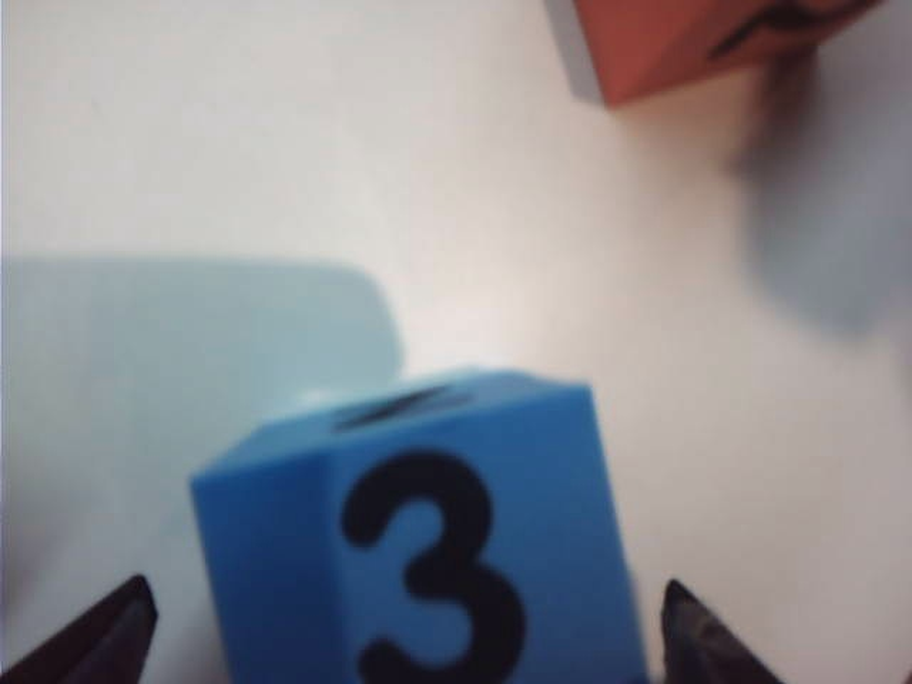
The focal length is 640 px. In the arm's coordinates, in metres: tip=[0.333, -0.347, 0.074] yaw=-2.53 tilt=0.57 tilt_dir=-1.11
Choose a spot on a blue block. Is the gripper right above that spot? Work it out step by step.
Blue block: at (422, 535)
Spot straight below the gripper: (405, 603)
Offset right in the picture ≈ 0.002 m
Offset up in the picture ≈ 0.013 m
Picture right, in the arm's axes = (cos(yaw), sin(yaw)) = (cos(-2.53), sin(-2.53)) = (-0.819, -0.574)
Picture up, in the arm's axes = (-sin(yaw), cos(yaw)) = (0.574, -0.819)
Move = offset right · picture right + offset up · picture up = 0.002 · (-0.819, -0.574) + 0.013 · (0.574, -0.819) = (0.006, -0.012) m
New position = tip + move = (0.333, -0.347) + (0.006, -0.012) = (0.339, -0.359) m
Length of the move = √(0.006² + (-0.012)²) = 0.013 m
Lined up (within 0.02 m)? 0.013 < 0.02, so yes
